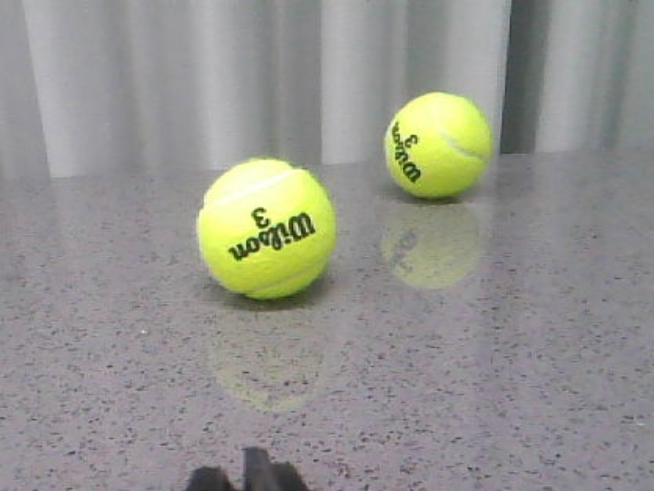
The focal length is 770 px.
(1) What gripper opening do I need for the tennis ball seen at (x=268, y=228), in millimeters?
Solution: 63
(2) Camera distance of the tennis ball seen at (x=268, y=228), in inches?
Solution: 13.1
